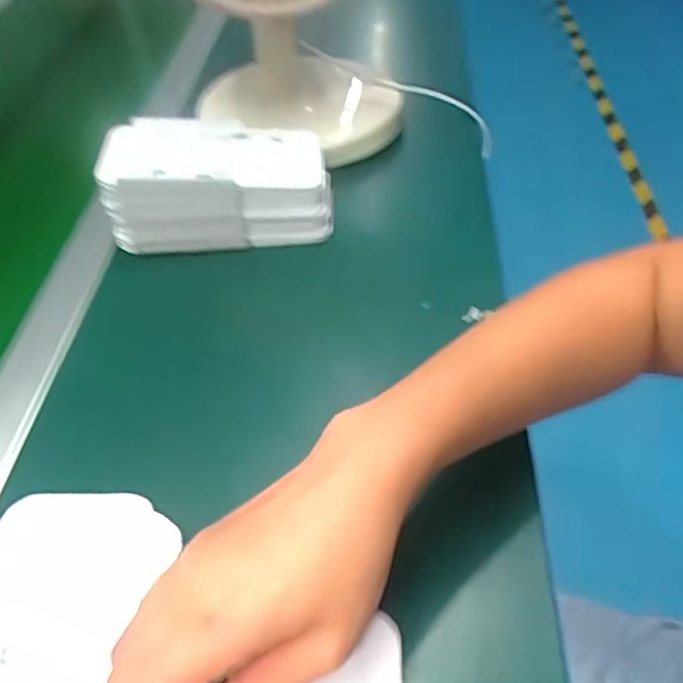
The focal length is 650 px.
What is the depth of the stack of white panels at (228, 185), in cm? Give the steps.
Edge pixels: (97, 186), (329, 175)
True size: about 18.1 cm
Apparent size = sqrt((329 - 97)^2 + (186 - 175)^2) = 232 px
Depth = focal length * true size / apparent size = 650 * 18.1 / 232 = 50.7 cm
